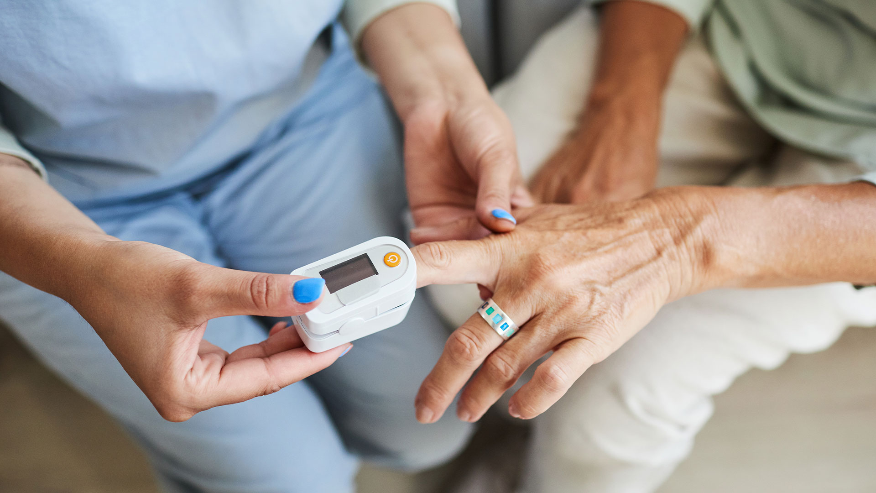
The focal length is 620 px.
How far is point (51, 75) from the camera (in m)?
0.30
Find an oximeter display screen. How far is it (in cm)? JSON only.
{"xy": [348, 273], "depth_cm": 26.7}
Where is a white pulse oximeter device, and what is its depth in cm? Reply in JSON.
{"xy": [358, 293], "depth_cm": 26.1}
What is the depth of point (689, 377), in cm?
35.4
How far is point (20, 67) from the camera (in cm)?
29.9
